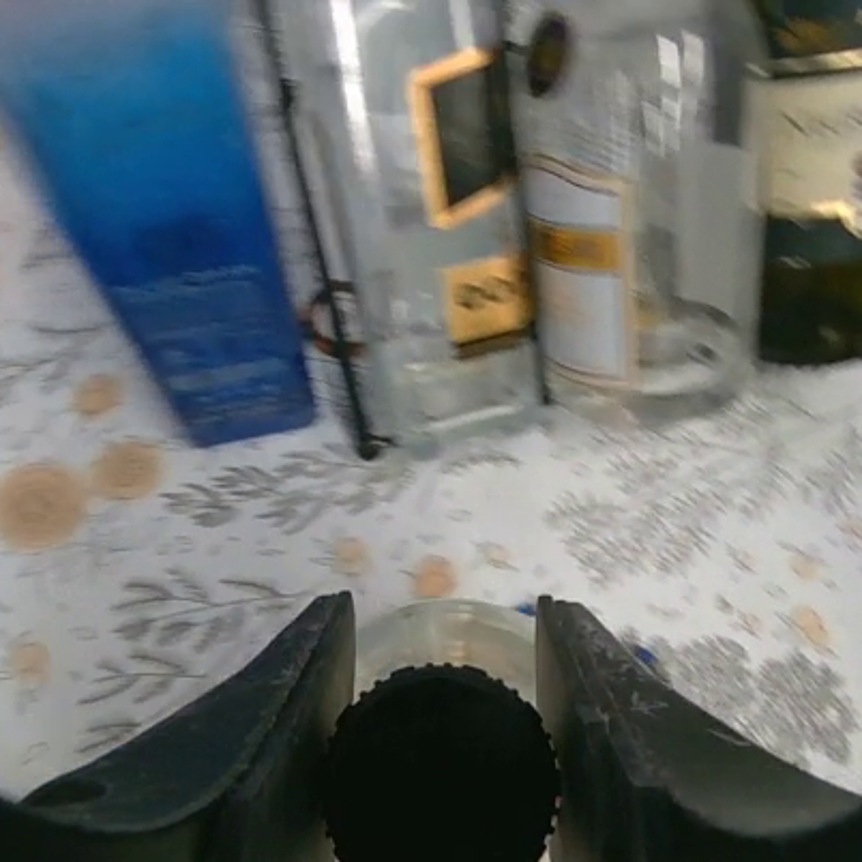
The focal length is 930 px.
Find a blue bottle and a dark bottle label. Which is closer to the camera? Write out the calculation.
Blue bottle: pixel (97, 54), depth ≈ 19.5 cm
Dark bottle label: pixel (457, 86), depth ≈ 30.6 cm
Depths: 19.5 < 30.6
Answer: blue bottle
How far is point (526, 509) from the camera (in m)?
0.412
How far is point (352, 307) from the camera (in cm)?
35.5
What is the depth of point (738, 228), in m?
0.359
